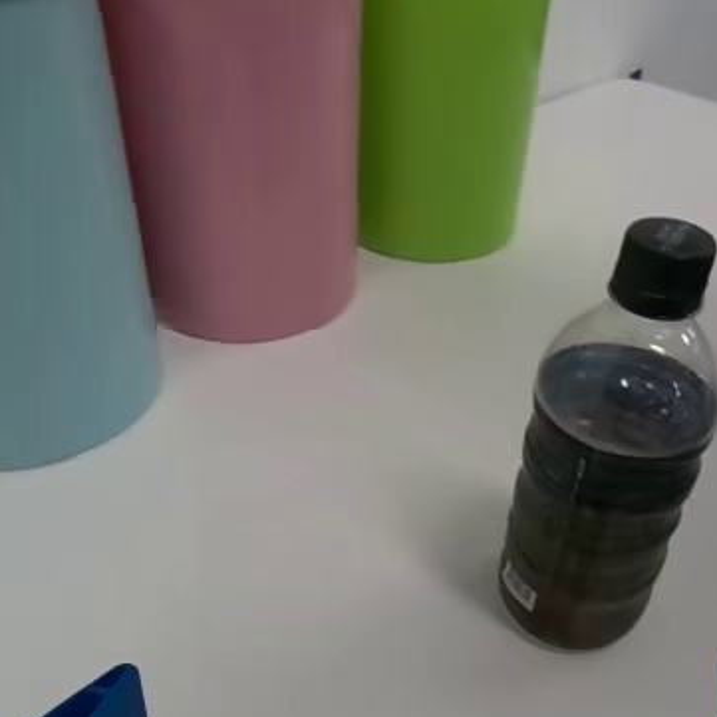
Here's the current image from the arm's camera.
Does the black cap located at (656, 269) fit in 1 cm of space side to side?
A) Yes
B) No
B)
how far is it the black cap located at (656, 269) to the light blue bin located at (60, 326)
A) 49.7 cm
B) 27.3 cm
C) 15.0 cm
B)
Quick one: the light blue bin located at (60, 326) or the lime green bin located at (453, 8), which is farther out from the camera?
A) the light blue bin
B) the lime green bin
B)
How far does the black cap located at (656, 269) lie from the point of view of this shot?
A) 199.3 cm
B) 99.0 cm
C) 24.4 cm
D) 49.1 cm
C)
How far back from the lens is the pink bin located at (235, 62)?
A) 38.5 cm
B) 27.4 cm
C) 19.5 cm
A)
